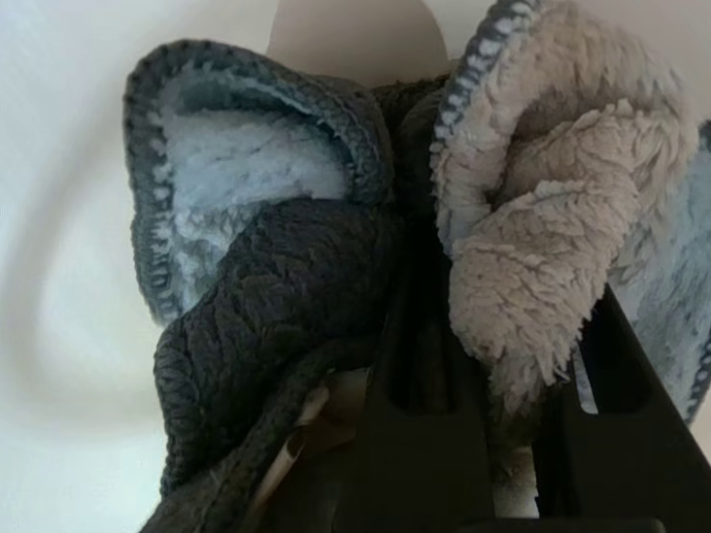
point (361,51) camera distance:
4.9in
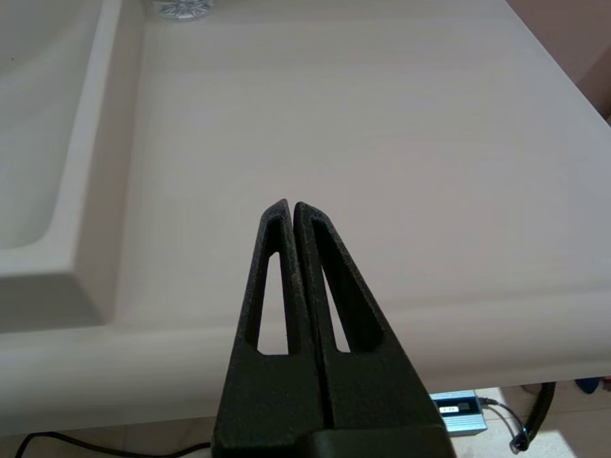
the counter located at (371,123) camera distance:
13.6in
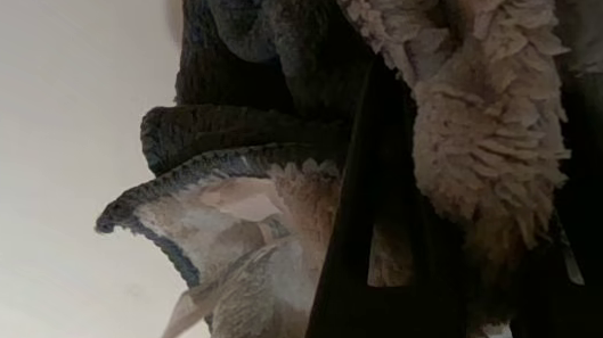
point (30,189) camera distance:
8.9in
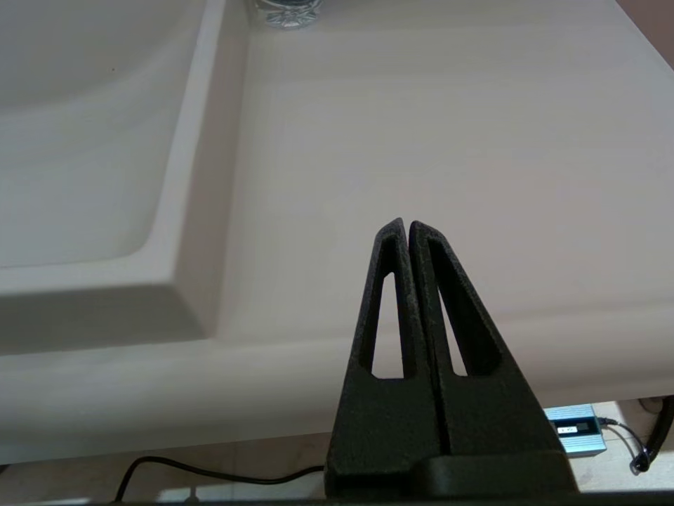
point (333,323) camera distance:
9.7in
